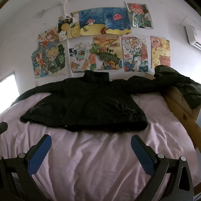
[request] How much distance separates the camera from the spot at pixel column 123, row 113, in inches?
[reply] 11.4in
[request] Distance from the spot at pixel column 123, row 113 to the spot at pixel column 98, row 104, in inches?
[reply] 4.8in
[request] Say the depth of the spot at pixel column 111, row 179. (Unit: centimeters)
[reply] 14.6cm
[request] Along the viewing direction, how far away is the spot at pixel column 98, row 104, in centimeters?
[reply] 37.8cm
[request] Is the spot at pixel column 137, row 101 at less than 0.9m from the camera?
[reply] Yes
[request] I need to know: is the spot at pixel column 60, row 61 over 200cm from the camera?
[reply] No
